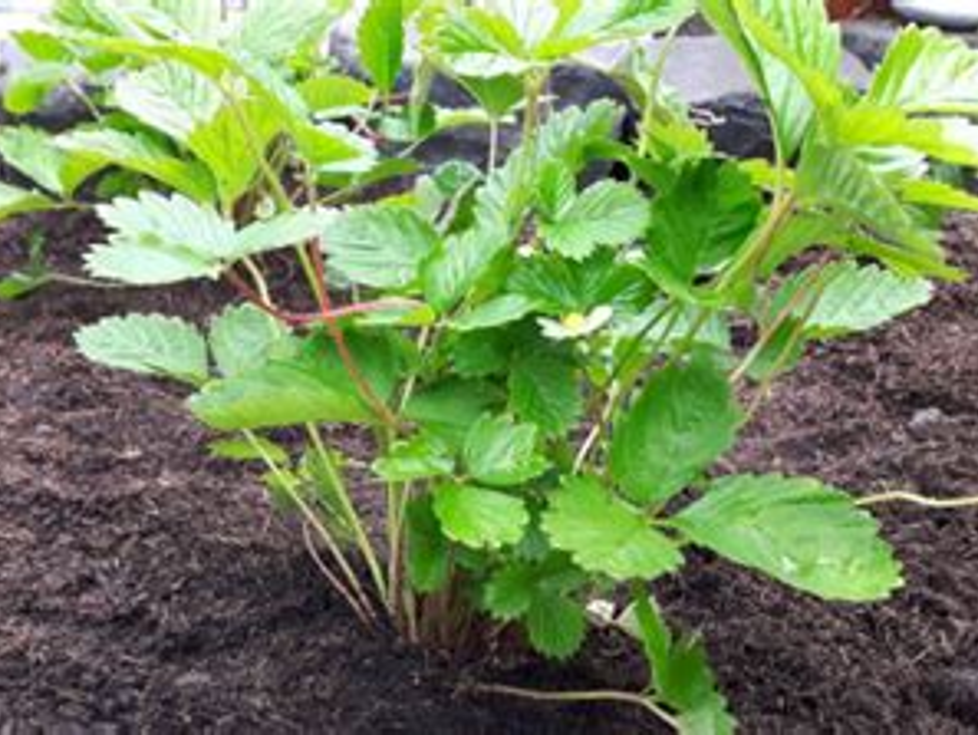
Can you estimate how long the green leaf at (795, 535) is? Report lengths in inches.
Estimated 2.7 inches.
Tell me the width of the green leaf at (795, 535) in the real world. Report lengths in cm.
Best guess: 3.3 centimeters.
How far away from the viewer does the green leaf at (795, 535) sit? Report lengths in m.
The camera is 0.851 meters from the green leaf at (795, 535).
